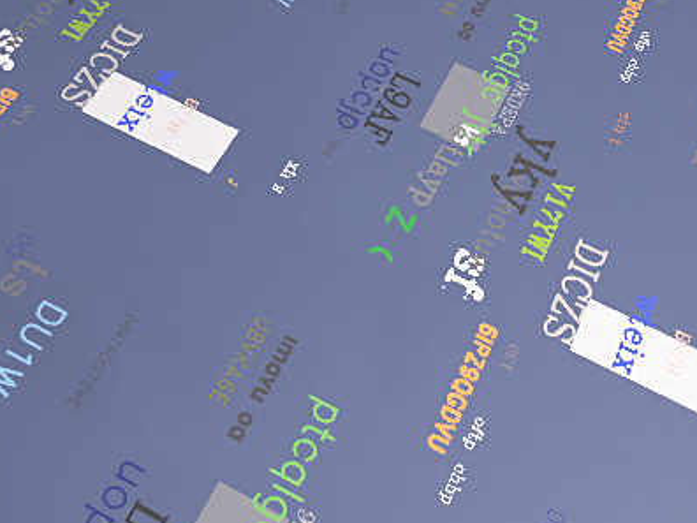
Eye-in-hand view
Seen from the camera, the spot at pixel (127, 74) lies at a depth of 24.9cm.
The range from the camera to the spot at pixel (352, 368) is 21.4cm.
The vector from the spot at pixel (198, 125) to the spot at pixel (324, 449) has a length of 10.5cm.
